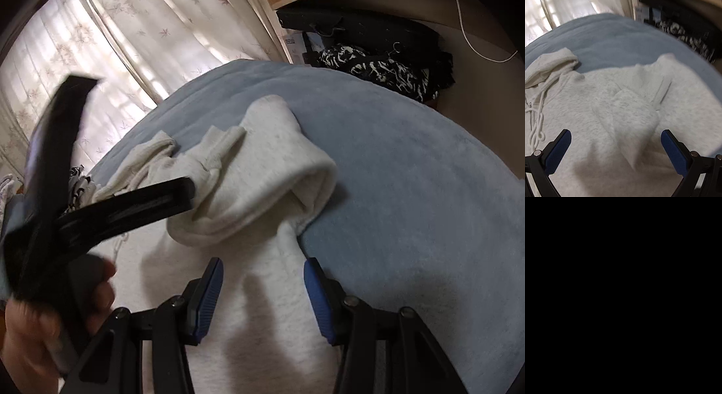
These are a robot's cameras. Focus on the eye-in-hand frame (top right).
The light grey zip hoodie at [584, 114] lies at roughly 18.7 centimetres from the camera.
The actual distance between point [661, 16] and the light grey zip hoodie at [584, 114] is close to 91.0 centimetres.
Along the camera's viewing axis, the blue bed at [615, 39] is 36.3 centimetres out.
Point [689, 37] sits 48.1 centimetres from the camera.
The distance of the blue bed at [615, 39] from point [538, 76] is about 30.1 centimetres.
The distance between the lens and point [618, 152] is 14.4 centimetres.
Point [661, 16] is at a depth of 63.8 centimetres.
